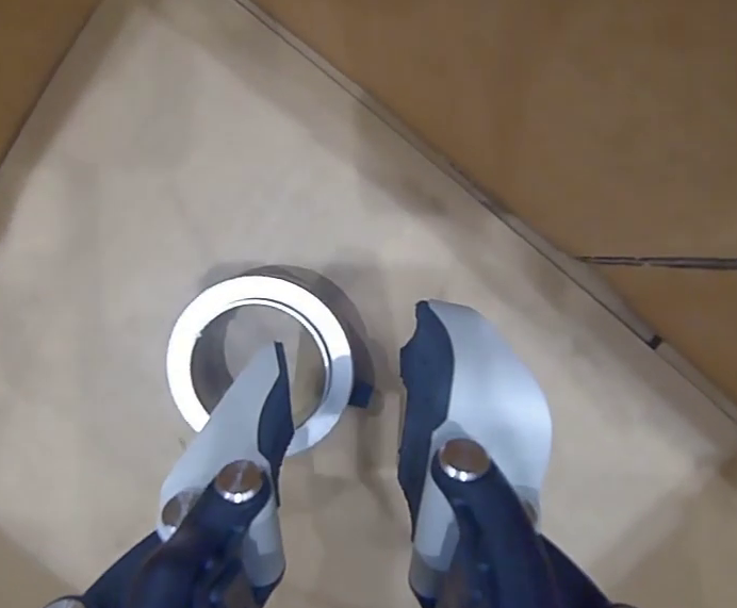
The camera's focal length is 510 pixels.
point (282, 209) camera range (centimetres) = 13.9
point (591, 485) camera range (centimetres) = 14.2
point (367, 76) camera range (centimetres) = 12.9
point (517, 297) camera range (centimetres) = 13.9
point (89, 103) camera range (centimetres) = 13.9
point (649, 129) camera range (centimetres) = 6.7
